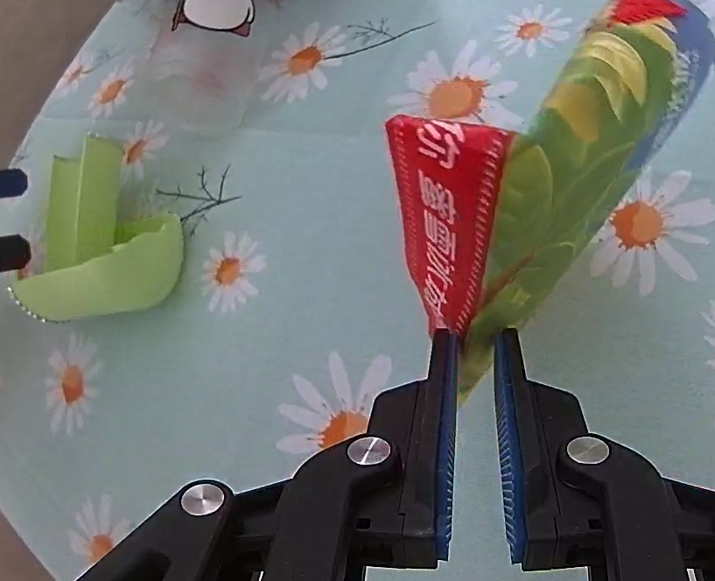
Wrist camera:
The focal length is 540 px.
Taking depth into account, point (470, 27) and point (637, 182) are 126 millimetres apart.
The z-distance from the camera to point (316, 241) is 239 millimetres.
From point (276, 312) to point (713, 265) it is 176 millimetres.
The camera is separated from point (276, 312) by 234 millimetres.
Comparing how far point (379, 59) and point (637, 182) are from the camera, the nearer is point (637, 182).
